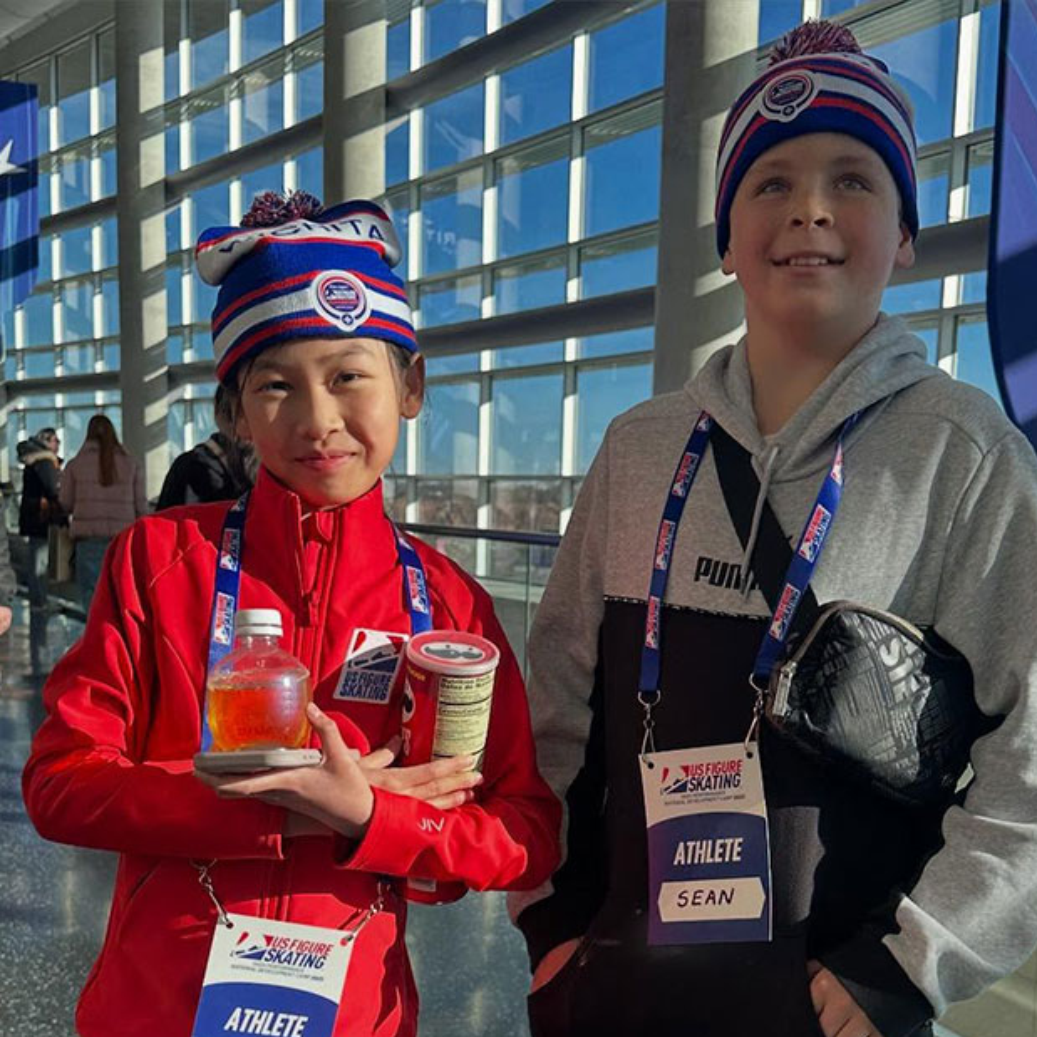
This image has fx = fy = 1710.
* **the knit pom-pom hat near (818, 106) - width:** 0.6 feet
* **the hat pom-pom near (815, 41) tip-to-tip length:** 0.3 feet
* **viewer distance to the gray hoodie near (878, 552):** 5.1 feet
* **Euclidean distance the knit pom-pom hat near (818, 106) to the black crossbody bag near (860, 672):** 1.7 feet
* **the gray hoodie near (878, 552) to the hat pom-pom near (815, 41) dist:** 1.7 feet
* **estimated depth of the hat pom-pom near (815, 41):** 5.4 feet
